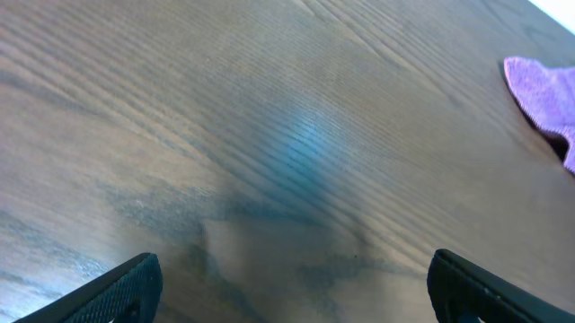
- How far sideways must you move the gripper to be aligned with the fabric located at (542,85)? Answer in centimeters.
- right by 32.4 cm
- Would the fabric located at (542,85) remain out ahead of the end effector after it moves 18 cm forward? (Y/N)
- Y
